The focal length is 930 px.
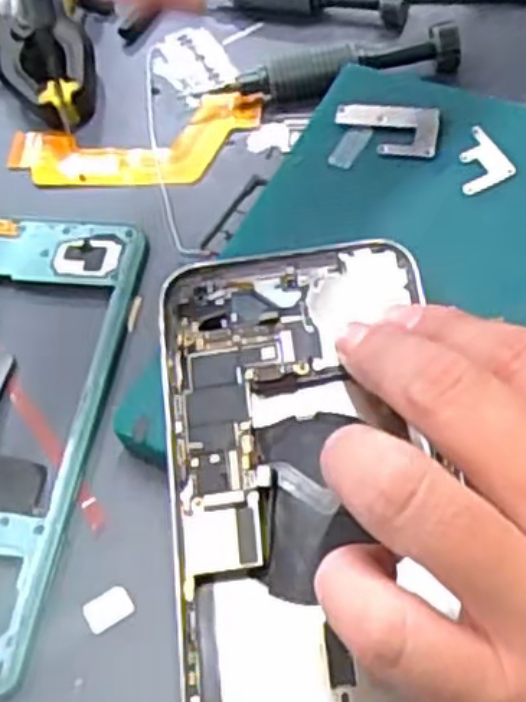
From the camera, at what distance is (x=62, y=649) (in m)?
0.26

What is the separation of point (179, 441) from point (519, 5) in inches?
9.24

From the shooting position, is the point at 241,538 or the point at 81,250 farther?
the point at 81,250

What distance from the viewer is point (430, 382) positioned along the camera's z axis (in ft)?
0.68

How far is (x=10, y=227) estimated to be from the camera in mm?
339

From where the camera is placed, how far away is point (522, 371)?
8.44 inches

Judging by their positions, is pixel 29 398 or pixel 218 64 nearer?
pixel 29 398

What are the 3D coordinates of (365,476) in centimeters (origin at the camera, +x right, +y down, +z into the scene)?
(2.1, 2.6, 19.3)

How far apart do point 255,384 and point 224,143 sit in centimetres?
12.5

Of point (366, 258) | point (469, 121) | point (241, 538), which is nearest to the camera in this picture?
point (241, 538)

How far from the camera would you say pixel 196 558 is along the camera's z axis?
243 millimetres

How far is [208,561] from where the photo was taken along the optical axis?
242 mm

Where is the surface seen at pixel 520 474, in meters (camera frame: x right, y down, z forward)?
(0.054, 0.026, 0.193)

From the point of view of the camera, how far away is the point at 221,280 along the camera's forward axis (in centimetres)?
28.8

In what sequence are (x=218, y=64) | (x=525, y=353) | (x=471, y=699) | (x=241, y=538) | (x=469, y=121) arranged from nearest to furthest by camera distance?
1. (x=471, y=699)
2. (x=525, y=353)
3. (x=241, y=538)
4. (x=469, y=121)
5. (x=218, y=64)

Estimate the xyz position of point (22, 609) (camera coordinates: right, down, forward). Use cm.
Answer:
(-6.7, 7.2, 26.2)

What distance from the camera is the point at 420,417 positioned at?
207mm

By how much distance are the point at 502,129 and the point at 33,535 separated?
0.657 ft

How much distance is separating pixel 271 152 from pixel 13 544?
0.17 m

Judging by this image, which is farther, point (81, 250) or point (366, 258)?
point (81, 250)

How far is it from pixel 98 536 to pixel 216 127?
0.17 metres

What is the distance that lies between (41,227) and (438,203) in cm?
14.2

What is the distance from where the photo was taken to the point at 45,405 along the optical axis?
0.30 m
